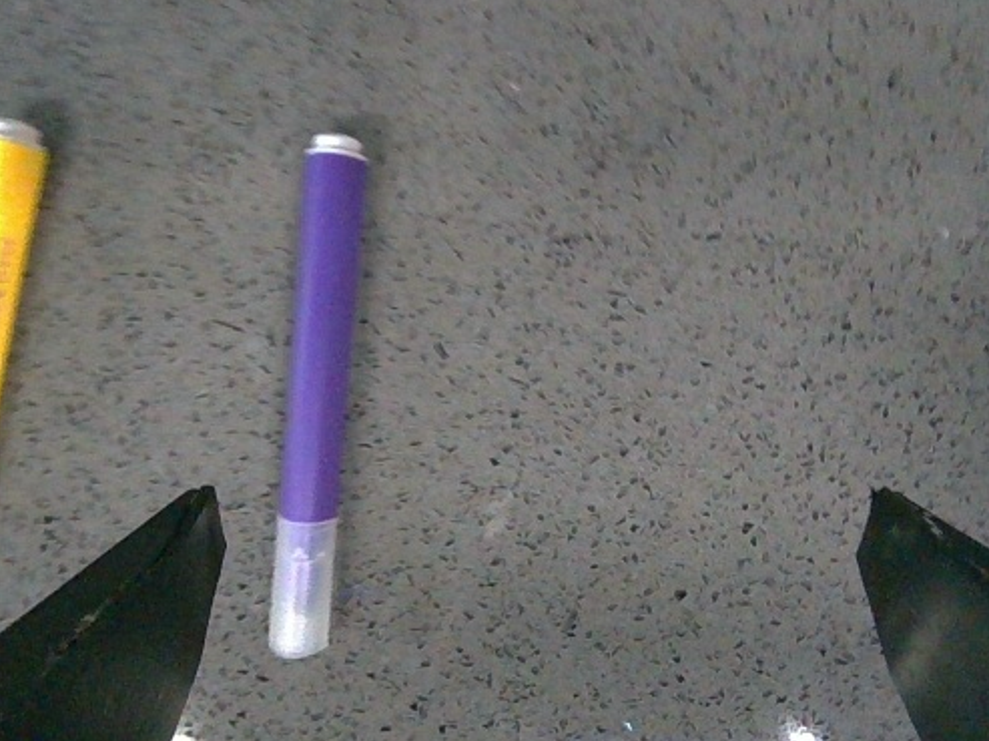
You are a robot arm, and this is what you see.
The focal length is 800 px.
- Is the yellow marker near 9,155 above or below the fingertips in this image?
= above
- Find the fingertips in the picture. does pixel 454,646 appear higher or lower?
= lower
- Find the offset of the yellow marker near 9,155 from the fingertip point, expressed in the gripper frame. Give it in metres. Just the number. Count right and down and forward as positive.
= -0.122, -0.012, 0.121
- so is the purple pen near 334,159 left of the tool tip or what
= yes
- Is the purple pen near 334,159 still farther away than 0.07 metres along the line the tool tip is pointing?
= yes
